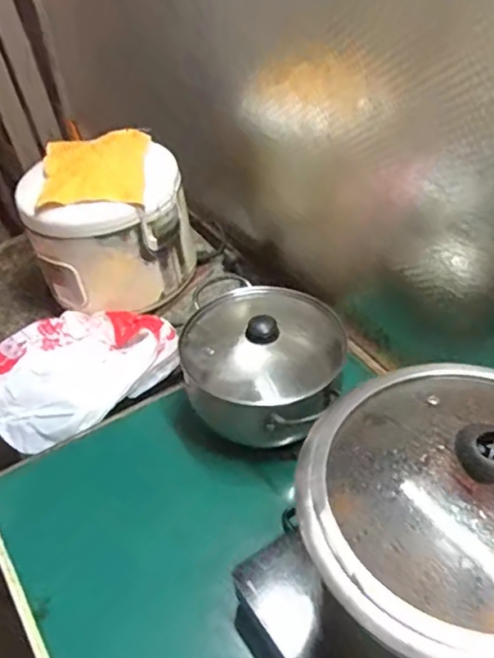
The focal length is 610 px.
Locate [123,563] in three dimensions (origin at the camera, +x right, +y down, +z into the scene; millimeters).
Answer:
(-153, 292, 745)

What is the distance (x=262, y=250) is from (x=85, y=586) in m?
0.71

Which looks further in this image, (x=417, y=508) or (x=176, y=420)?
(x=176, y=420)

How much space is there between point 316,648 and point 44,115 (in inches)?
79.44

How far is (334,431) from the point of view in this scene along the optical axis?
0.50m

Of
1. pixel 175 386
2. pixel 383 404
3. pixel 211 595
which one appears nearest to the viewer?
pixel 383 404

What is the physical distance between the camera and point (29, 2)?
1.88 meters

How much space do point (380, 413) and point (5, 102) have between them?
6.609 ft

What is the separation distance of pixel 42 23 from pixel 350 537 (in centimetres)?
194.0

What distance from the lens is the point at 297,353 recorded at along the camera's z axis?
819 mm

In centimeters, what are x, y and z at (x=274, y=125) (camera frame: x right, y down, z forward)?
(4.4, -32.1, 98.4)

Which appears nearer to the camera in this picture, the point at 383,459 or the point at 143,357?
the point at 383,459

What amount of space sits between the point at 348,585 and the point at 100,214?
0.72 m

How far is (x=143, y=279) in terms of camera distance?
105.1 centimetres

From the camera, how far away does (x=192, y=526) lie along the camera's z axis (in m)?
0.77

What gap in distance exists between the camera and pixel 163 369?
3.231 feet

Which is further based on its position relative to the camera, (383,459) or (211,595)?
(211,595)

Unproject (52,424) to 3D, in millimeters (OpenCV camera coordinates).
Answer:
(-292, 145, 918)

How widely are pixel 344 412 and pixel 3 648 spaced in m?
1.41

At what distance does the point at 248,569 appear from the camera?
2.133ft

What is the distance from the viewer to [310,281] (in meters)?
1.23

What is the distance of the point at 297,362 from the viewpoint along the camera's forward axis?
81.8cm

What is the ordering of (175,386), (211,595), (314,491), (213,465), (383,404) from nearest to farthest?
(314,491), (383,404), (211,595), (213,465), (175,386)
